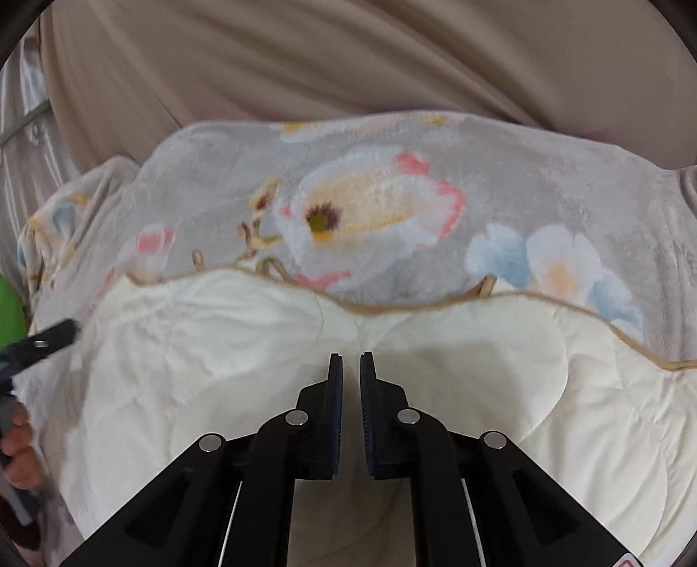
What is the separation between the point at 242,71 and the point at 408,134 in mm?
280

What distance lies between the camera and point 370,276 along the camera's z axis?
211 millimetres

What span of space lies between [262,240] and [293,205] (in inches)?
1.80

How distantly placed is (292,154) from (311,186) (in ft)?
0.362

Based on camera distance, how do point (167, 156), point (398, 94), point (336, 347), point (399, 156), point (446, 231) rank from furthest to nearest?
point (167, 156) > point (398, 94) > point (399, 156) > point (446, 231) > point (336, 347)

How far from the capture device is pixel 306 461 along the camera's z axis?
0.062 metres

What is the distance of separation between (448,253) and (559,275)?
92 mm

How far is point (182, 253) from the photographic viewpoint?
279 mm

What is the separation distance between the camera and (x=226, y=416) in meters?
0.116

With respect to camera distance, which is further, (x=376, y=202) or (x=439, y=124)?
(x=439, y=124)

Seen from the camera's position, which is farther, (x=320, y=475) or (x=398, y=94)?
(x=398, y=94)

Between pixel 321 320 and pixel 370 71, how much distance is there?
331mm

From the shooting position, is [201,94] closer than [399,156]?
No

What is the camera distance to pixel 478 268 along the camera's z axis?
0.604 ft

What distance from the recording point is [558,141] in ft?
0.802

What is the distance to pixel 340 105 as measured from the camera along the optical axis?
348 millimetres

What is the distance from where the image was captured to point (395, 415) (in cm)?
7.5

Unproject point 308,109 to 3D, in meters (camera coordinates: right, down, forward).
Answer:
(-0.061, -0.267, 0.362)

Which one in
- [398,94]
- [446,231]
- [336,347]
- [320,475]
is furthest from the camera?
[398,94]

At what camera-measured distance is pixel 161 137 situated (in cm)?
44.3

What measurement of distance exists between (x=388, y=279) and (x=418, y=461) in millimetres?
157

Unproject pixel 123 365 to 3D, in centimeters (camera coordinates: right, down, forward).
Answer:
(-18.7, 6.6, 16.6)

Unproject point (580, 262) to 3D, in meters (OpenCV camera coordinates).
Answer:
(0.188, -0.019, 0.166)
